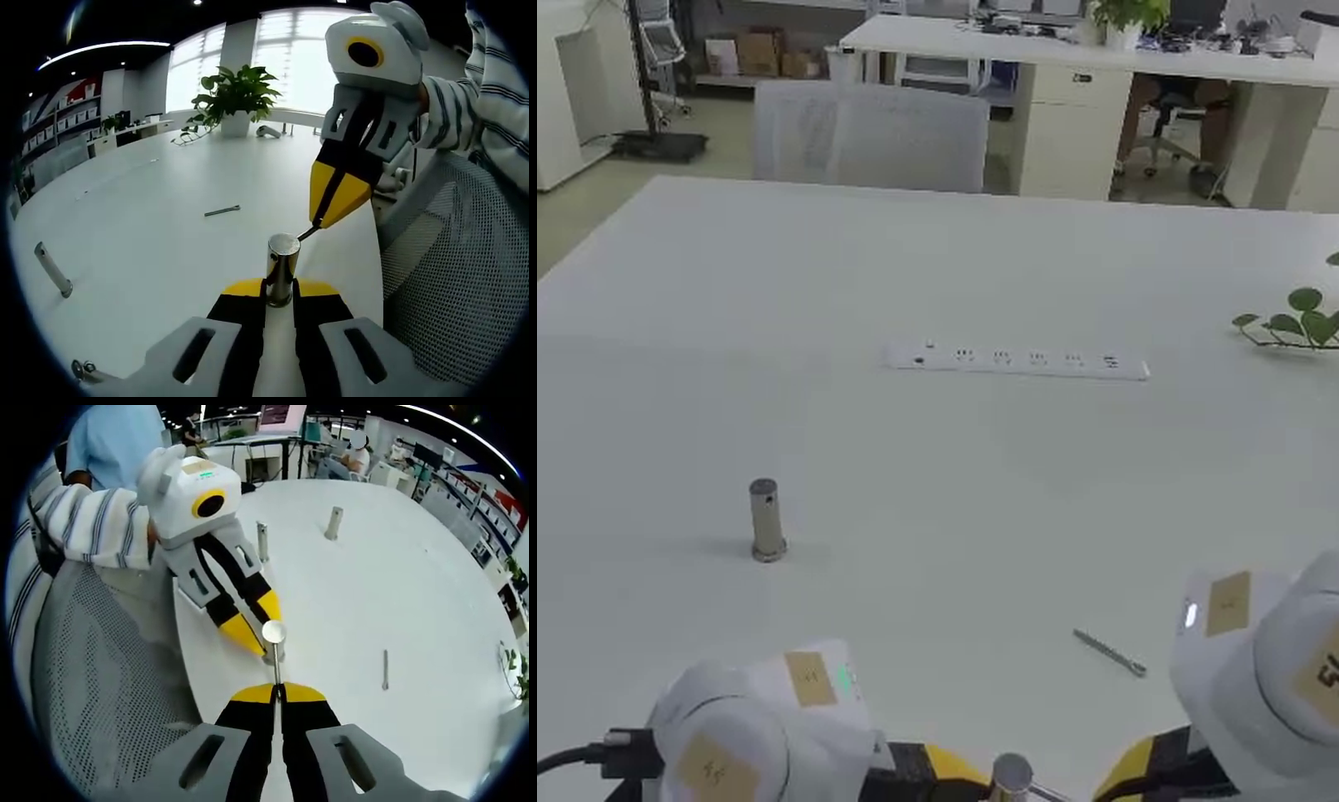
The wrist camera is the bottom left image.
What's the depth to the spot at (283, 619)?
1) 8.4 inches
2) 63.7 inches
3) 32.4 inches
4) 16.5 inches
1

Which is nearest the camera out of the spot at (298, 545) and the spot at (297, 649)?
1) the spot at (298, 545)
2) the spot at (297, 649)
2

Which is closer to where the photo was taken from, the spot at (373, 661) or the spot at (401, 520)?
1) the spot at (373, 661)
2) the spot at (401, 520)
1

Not the pixel distance, the real one: how far is the spot at (298, 545) from the spot at (401, 520)?
1) 25.6 inches
2) 57.9 inches
3) 38.5 inches
4) 17.0 inches
4

Q: distance between the spot at (297, 649) and the spot at (283, 619)?
1) 0.8 inches
2) 1.6 inches
2

